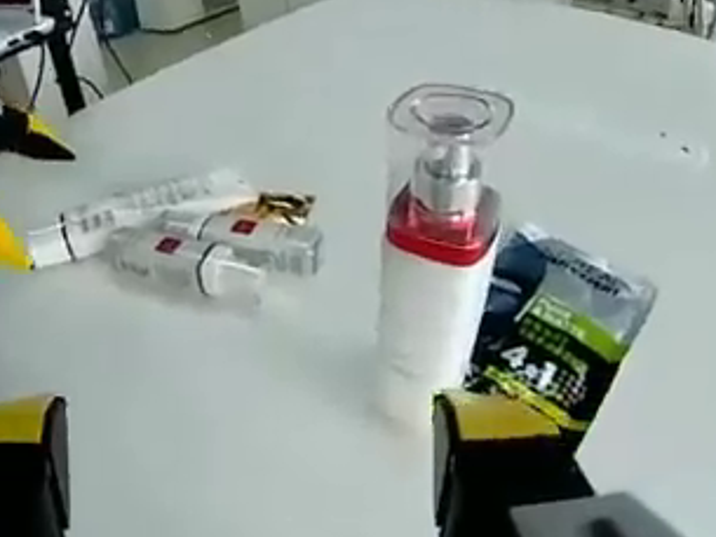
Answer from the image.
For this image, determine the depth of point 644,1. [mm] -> The distance between the lens and point 644,1 is 3023 mm.
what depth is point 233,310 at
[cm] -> Point 233,310 sits 31.0 cm from the camera.
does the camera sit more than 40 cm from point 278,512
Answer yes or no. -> no
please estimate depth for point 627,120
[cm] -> Point 627,120 lies at roughly 49.1 cm from the camera.
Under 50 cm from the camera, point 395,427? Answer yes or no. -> yes
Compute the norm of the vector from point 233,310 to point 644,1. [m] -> A straight line from point 233,310 to point 644,1 would be 4.152 m long.
